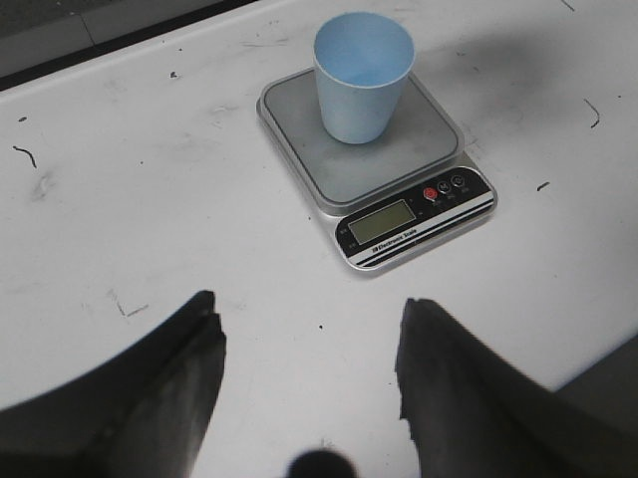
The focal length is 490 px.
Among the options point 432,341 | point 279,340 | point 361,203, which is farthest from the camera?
point 361,203

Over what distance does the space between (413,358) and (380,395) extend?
26.3 cm

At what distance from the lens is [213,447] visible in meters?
0.34

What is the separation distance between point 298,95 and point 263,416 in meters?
0.27

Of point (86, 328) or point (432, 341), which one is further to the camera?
point (86, 328)

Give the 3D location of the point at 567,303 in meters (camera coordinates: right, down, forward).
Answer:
(0.197, 0.069, 0.392)

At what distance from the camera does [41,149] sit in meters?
0.46

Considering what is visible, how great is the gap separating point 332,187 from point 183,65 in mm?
231

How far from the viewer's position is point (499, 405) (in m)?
0.07

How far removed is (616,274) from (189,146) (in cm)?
38.6

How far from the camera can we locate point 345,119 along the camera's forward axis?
1.258 ft

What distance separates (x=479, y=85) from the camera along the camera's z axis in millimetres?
503

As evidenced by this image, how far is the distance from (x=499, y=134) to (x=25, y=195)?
1.434ft

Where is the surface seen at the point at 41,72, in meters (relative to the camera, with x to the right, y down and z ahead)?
(-0.282, -0.147, 0.500)

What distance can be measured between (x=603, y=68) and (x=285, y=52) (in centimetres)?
33.5

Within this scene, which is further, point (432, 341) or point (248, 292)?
point (248, 292)

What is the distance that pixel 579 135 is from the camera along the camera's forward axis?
475mm

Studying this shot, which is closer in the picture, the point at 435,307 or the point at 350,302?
the point at 435,307

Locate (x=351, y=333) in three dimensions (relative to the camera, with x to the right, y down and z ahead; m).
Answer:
(0.024, 0.090, 0.377)

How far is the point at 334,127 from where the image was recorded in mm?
404

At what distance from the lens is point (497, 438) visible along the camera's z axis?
0.07 metres

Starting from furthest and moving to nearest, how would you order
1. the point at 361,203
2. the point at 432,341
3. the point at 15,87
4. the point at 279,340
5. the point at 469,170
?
the point at 15,87 > the point at 469,170 > the point at 361,203 > the point at 279,340 > the point at 432,341

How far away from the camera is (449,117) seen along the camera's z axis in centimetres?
43.8
